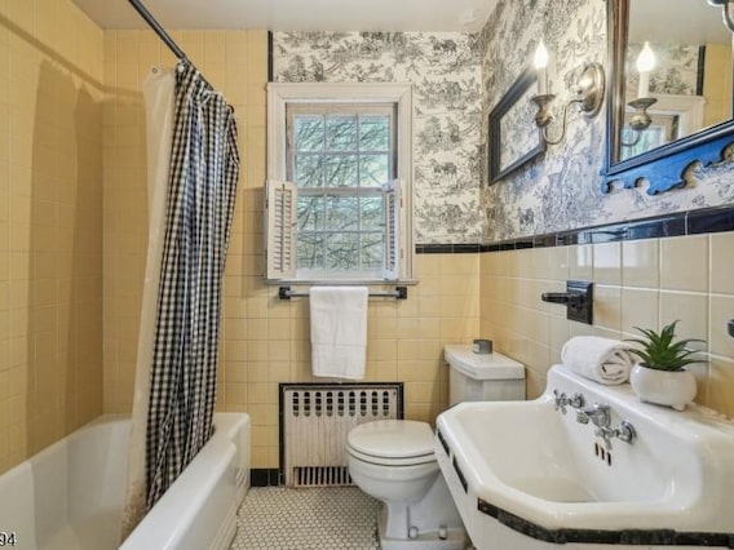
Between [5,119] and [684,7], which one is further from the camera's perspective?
[5,119]

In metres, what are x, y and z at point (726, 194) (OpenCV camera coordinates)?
(0.69, -0.15, 0.77)

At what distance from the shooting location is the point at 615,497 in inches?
34.6

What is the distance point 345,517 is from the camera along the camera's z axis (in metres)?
1.83

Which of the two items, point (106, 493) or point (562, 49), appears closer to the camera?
point (562, 49)

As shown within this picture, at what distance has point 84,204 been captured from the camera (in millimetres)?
1903

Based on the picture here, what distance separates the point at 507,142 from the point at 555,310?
2.71ft

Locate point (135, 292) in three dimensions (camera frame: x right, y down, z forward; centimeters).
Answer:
(-122, 9, 206)

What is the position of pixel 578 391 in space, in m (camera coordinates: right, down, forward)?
(0.54, 0.30, 1.03)

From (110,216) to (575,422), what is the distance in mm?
2253

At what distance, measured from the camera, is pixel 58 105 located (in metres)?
1.72

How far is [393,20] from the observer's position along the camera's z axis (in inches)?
79.2

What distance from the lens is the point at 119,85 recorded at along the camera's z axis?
206cm

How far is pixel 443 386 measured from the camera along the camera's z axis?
2.14 meters

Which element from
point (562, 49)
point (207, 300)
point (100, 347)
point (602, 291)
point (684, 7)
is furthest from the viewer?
point (100, 347)

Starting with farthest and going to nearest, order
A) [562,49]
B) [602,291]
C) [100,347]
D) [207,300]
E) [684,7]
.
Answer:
[100,347]
[207,300]
[562,49]
[602,291]
[684,7]

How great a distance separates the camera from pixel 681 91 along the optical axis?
88 centimetres

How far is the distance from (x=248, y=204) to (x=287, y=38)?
907 millimetres

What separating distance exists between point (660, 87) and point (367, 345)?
5.25 ft

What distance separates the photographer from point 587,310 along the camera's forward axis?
1185mm

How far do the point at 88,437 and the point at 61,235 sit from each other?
920 millimetres

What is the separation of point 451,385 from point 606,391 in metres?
1.11

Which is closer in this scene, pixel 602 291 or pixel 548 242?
pixel 602 291
